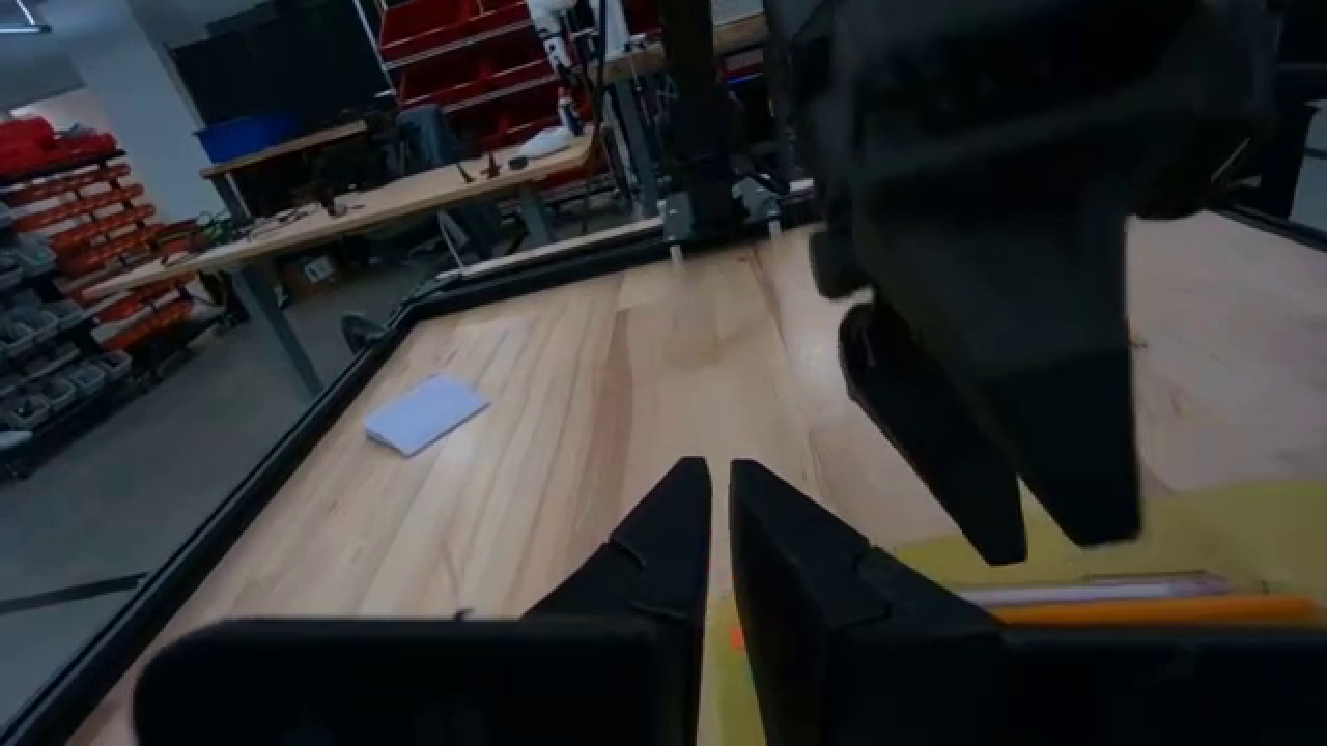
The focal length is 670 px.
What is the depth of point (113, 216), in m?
3.885
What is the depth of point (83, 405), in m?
3.648
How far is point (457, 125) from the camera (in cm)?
365.9
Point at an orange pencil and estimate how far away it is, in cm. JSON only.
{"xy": [1288, 608], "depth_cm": 22.1}
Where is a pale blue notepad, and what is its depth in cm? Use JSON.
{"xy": [421, 415], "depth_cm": 55.7}
